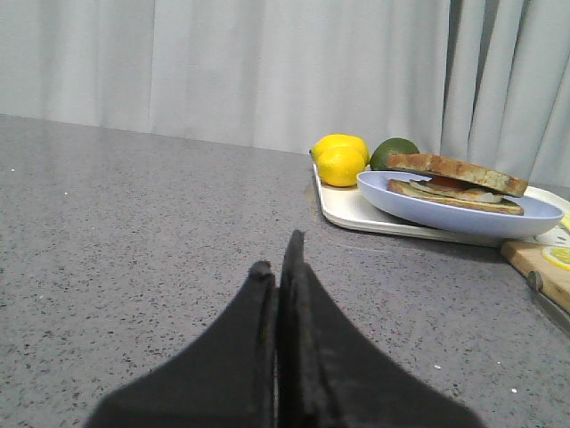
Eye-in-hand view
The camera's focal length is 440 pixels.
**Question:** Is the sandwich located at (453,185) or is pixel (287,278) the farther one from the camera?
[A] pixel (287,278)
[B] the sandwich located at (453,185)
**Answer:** [B]

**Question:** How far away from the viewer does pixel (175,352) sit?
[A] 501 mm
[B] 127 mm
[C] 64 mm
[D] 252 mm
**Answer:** [D]

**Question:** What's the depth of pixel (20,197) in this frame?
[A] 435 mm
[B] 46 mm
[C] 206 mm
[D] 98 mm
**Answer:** [A]

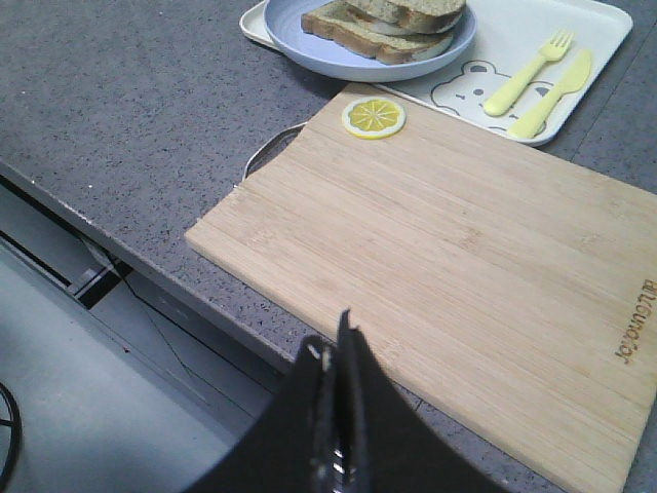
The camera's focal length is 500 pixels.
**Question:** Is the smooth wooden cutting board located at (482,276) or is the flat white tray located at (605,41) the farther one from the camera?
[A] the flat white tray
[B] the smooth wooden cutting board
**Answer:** [A]

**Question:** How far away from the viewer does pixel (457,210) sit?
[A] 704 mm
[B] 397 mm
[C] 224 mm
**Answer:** [B]

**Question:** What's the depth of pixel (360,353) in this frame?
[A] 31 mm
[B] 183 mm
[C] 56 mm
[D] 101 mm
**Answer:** [D]

